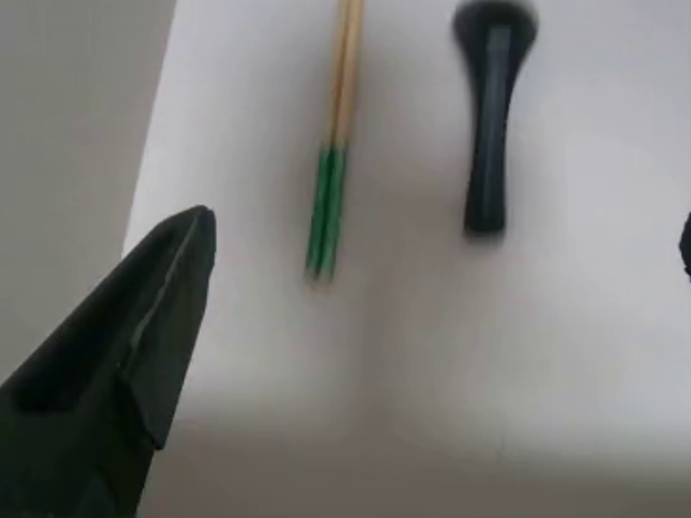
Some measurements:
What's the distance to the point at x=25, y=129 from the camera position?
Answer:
About 254 millimeters.
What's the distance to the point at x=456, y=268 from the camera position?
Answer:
About 312 millimeters.
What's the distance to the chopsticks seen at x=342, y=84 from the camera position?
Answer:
About 341 millimeters.
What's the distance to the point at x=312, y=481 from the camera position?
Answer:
About 302 millimeters.
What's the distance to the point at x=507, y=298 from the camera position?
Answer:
About 304 millimeters.
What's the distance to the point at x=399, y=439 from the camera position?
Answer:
About 298 millimeters.
